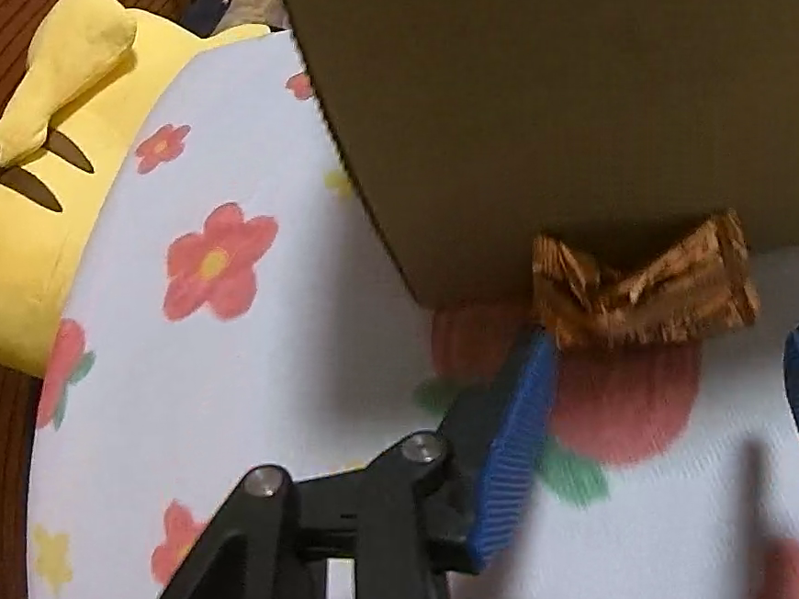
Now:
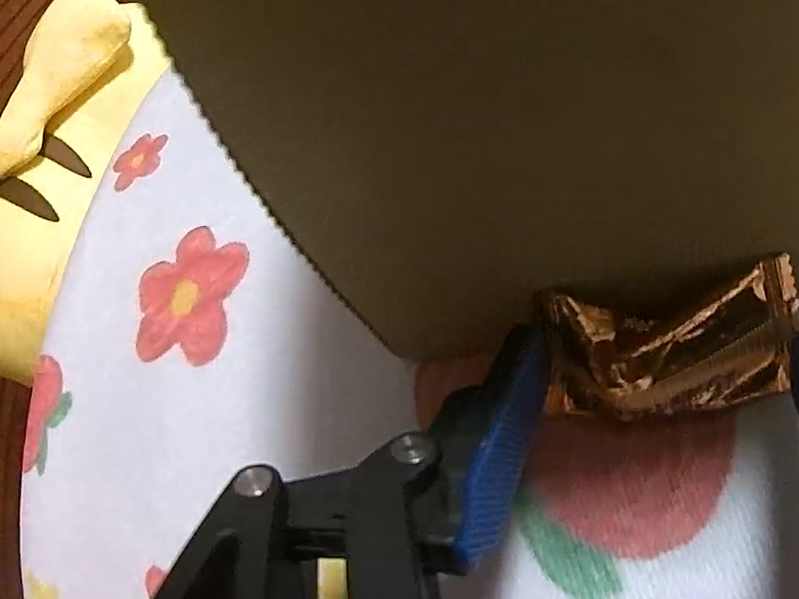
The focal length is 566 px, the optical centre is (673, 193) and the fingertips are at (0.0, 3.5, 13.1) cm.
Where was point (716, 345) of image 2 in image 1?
[680, 283]
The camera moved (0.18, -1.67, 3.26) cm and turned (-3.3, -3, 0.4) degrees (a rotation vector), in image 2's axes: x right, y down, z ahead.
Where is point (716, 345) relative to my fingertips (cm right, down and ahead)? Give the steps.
Match in image 1: (680, 283)
Lens distortion: small
Without the rotation = (680, 283) rotated by (3.3, 3, -0.4) degrees = (710, 250)
Parallax in y = 250 − 345 = -95 px
Pixels from centre = 250 − 193 = 57 px
Depth = (focal length × move down − pixels from centre × move ahead) ÷ parallax = (566 × (-1.67) − 57 × 3.26) ÷ (-95) = (-945.22 − 185.82) ÷ (-95) = -1131.04 ÷ (-95) = 11.9 cm
Right of the camera = (x − centre x) × depth ÷ focal length = (716 − 673) × 11.9 ÷ 566 = 0.9 cm
Down from the camera = (y − centre y) × depth ÷ focal length = (345 − 193) × 11.9 ÷ 566 = 3.2 cm
Offset = (right, down, depth) − fingertips = (0.9, 3.2, 11.9) − (0.0, 3.5, 13.1) = (0.9, -0.3, -1.2) cm
Between the fingers? yes
